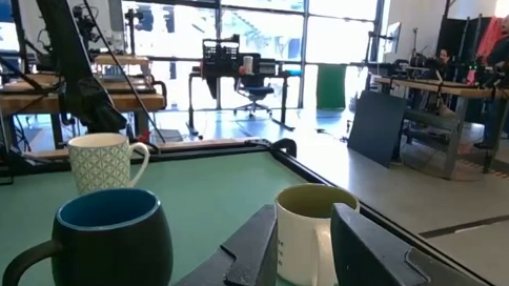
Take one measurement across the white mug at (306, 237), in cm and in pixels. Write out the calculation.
Actual span ≈ 12.0 cm
Endpoints: (293, 283), (323, 185)
Span in the image = √((323 − 293)² + (283 − 185)²) = 102 px
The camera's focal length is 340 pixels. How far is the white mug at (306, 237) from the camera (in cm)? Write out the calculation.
Distance from the camera = focal length × actual span / span in the image = 340 × 12.0 / 102 = 40.0 cm
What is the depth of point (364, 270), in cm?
8.0
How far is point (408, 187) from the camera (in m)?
2.700
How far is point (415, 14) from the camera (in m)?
4.452
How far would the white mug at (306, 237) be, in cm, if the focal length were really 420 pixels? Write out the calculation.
Distance from the camera = focal length × actual span / span in the image = 420 × 12.0 / 102 = 49.4 cm
